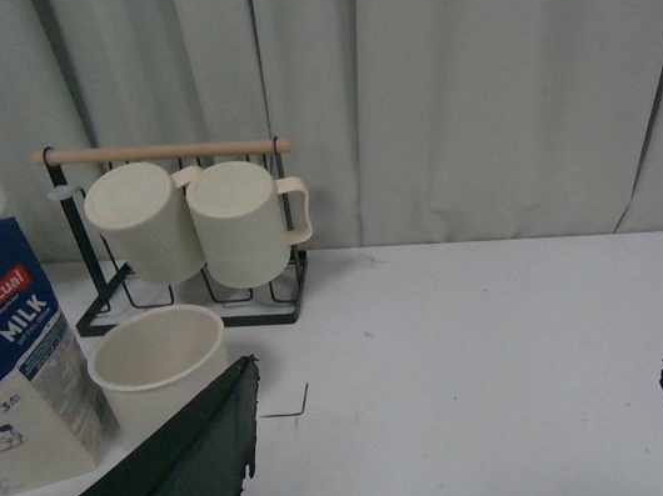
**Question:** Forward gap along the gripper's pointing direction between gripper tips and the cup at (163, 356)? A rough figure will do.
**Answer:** Roughly 24 cm.

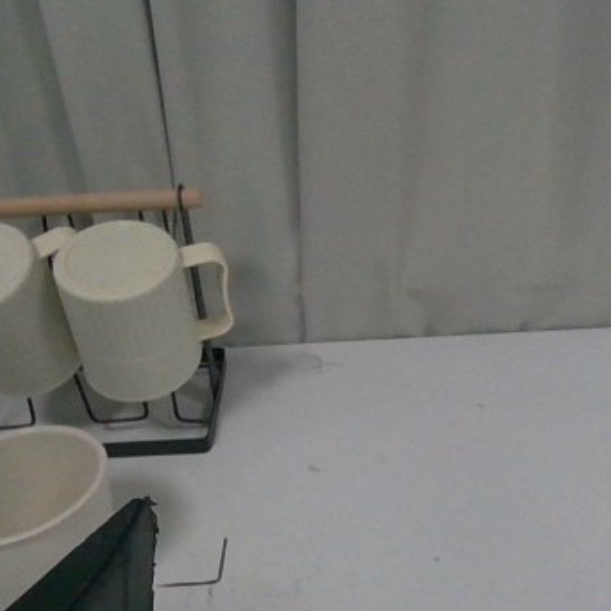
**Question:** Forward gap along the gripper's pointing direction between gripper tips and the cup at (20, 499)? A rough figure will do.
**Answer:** Roughly 24 cm.

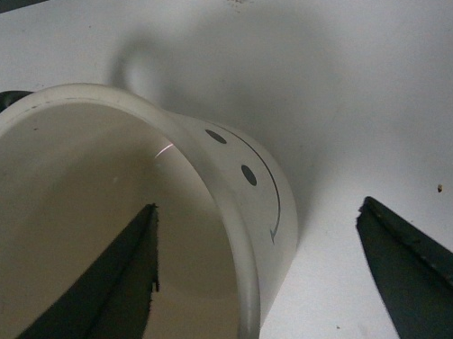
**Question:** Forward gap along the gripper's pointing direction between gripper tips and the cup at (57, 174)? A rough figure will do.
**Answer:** Roughly 3 cm.

